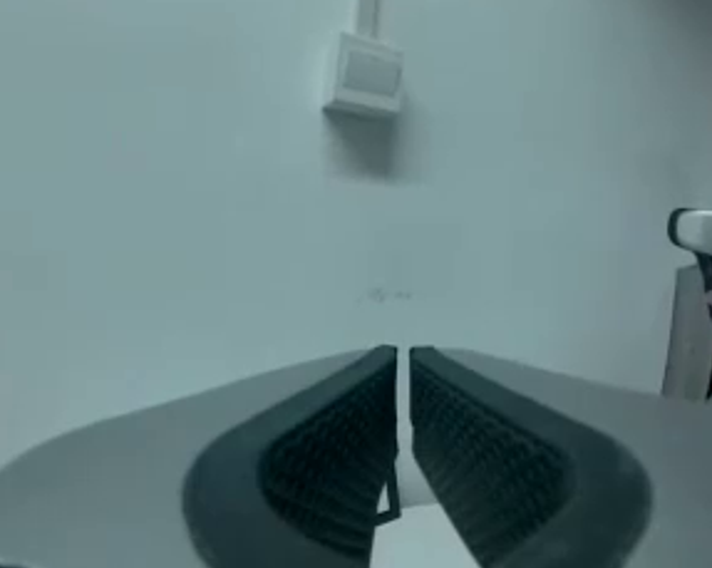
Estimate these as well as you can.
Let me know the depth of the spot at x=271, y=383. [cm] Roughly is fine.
Approx. 10 cm
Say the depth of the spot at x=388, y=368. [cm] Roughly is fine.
Approx. 12 cm
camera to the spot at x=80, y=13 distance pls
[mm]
Approx. 275 mm
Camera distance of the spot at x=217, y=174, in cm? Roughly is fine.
Approx. 38 cm
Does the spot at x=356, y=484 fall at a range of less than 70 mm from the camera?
Nope
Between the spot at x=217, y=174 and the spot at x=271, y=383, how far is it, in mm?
Approx. 333 mm
